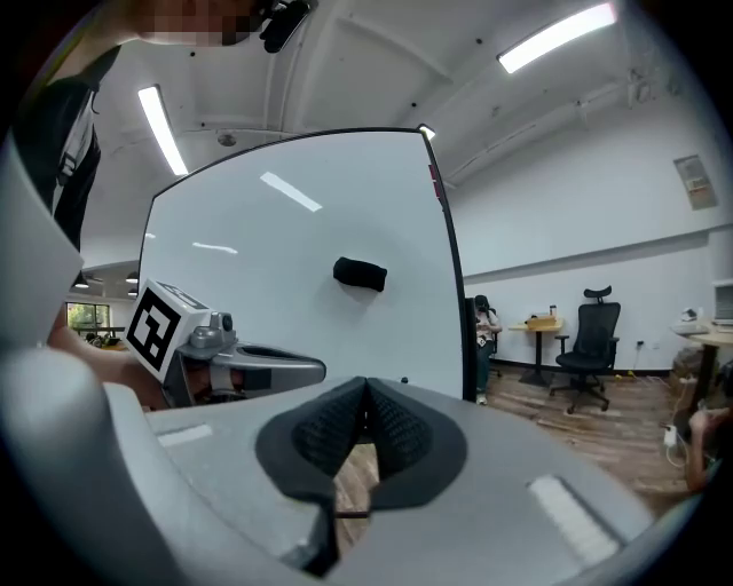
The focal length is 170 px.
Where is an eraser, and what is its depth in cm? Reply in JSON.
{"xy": [360, 275], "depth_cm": 37.8}
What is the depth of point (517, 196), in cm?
175.3
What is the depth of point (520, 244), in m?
1.831
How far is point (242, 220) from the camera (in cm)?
41.5
